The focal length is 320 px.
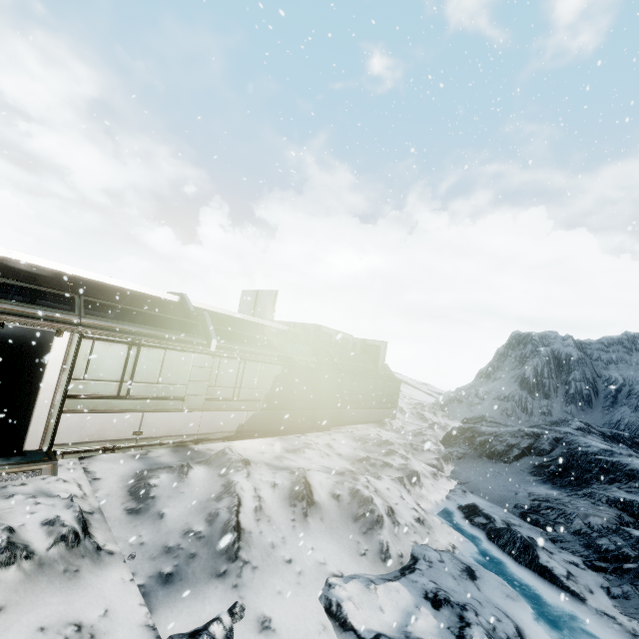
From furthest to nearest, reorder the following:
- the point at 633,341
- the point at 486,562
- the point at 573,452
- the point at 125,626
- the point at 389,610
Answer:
the point at 633,341 > the point at 573,452 > the point at 486,562 > the point at 389,610 > the point at 125,626

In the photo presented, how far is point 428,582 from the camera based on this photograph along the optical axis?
647 cm

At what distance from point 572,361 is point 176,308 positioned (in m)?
34.0

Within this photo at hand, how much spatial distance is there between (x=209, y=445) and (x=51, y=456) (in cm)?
412

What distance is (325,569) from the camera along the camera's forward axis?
633 cm

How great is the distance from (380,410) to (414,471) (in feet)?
25.4

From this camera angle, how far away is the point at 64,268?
9.70 m

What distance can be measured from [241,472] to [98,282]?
24.5 ft

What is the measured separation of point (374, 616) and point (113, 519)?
16.8 feet

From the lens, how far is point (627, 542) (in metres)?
8.68

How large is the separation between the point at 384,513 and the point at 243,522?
3.84 m

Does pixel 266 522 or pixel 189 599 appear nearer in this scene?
pixel 189 599

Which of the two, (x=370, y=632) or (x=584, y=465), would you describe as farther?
(x=584, y=465)

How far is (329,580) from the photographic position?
609 centimetres

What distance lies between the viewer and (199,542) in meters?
5.89

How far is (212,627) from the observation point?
4633 mm

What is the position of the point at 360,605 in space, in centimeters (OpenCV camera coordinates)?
(73, 507, 566)

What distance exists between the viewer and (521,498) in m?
12.2

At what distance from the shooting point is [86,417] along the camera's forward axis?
7711 mm

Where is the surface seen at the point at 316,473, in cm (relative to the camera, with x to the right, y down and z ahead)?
(-10, 448, 929)

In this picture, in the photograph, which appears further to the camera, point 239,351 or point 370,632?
point 239,351

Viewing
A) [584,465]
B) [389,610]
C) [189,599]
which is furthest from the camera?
[584,465]

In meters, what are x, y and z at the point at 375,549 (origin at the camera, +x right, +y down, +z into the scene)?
(1.29, 5.24, 7.28)
